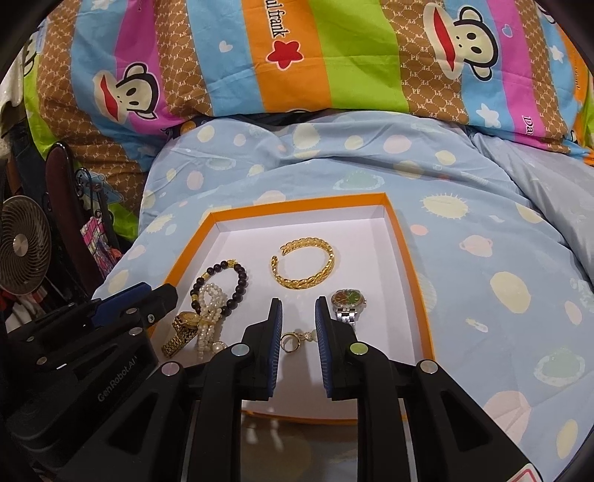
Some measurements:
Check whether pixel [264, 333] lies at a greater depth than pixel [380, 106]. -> No
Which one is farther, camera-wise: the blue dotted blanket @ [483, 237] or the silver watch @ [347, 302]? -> The blue dotted blanket
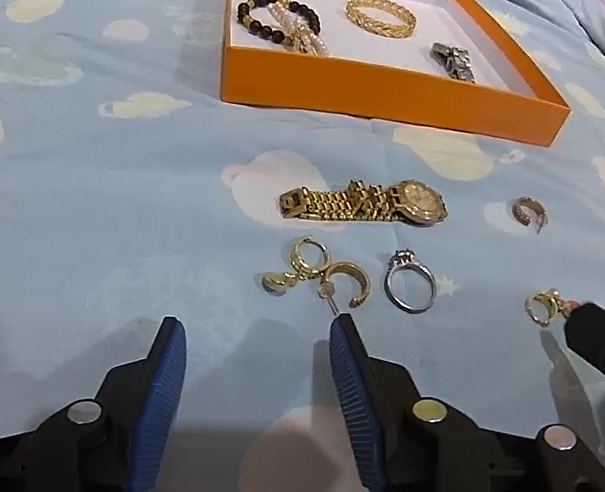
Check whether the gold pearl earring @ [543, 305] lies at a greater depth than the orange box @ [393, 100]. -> No
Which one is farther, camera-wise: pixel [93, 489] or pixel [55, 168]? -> Pixel [55, 168]
